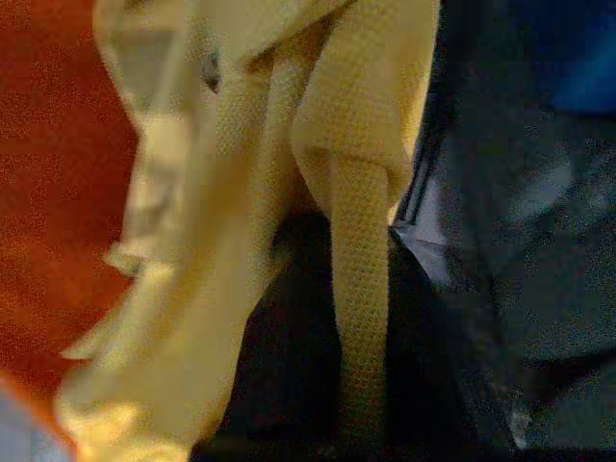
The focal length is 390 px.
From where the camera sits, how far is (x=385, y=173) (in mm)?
61

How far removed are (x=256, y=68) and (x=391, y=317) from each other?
52mm

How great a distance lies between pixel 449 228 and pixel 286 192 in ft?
2.925

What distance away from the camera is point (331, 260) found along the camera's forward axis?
0.212 feet

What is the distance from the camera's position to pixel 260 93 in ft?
0.254

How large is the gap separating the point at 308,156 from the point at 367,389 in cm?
3.7

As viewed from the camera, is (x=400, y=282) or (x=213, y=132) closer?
(x=400, y=282)

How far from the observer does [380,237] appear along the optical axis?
60mm

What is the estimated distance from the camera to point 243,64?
2.97 inches

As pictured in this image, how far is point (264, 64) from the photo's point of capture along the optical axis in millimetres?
74

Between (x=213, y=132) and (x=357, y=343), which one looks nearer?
(x=357, y=343)

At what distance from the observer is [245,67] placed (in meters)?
0.076

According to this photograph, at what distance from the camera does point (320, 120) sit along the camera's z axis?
0.196 feet

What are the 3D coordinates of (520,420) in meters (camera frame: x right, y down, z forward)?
(0.386, 0.354, 0.695)

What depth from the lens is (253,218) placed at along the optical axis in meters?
0.085

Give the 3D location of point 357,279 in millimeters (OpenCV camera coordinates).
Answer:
(8, 8, 59)

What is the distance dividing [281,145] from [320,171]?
1.3 centimetres

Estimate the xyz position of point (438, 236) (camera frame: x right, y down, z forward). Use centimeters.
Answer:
(30.4, 2.7, 89.5)

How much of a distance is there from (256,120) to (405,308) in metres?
0.048

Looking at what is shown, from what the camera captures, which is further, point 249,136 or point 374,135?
point 249,136

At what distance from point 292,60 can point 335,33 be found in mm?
10
